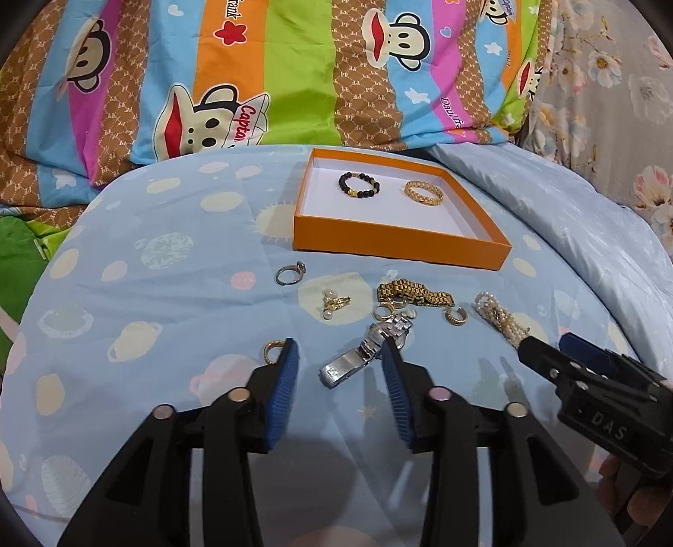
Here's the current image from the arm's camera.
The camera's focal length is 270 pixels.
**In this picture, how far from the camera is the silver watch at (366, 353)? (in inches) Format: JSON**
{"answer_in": 5.7}

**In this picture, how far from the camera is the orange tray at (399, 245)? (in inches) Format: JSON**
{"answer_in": 8.5}

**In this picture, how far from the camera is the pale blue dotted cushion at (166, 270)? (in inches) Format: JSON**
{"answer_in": 7.2}

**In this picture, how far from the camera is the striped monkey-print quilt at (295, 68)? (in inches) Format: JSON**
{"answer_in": 15.4}

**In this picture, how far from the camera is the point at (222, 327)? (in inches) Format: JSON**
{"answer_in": 6.1}

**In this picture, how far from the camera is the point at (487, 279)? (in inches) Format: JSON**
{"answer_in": 8.7}

